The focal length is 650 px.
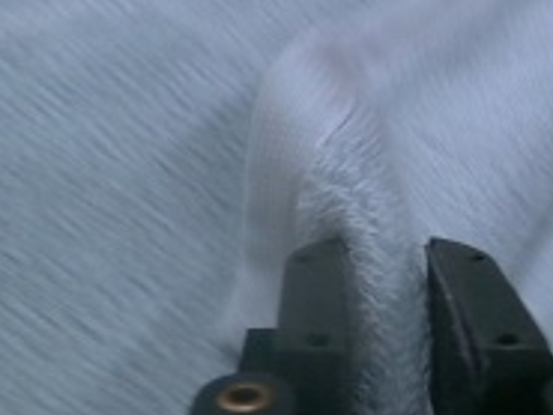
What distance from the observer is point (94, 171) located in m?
0.171

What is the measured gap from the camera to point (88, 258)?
0.513 ft

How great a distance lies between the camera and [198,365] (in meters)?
0.137

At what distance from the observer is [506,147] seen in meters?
0.203

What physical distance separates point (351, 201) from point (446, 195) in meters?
0.086

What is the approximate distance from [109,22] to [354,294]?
139mm

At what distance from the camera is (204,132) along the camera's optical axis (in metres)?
0.183

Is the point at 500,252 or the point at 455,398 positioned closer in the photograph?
the point at 455,398

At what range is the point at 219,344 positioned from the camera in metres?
0.142

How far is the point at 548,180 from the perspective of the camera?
19.9 centimetres

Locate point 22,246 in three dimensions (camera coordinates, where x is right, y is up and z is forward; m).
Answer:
(-0.059, -0.009, 0.155)

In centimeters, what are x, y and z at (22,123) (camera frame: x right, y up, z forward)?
(-6.6, 2.1, 17.6)

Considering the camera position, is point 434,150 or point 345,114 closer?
point 345,114

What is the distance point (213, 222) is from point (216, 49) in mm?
62

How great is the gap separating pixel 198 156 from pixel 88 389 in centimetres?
6.9

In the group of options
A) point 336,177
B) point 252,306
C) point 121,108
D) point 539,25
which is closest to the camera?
point 336,177

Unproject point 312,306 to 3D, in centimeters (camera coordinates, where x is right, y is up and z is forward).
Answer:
(0.5, -1.3, 8.5)

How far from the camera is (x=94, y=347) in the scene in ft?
0.470

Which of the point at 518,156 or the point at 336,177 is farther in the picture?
the point at 518,156

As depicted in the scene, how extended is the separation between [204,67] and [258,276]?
0.080 m

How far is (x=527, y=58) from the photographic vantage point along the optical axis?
23.3 centimetres

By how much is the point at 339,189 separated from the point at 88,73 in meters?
0.108

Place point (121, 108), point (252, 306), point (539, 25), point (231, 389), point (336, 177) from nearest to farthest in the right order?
1. point (231, 389)
2. point (336, 177)
3. point (252, 306)
4. point (121, 108)
5. point (539, 25)
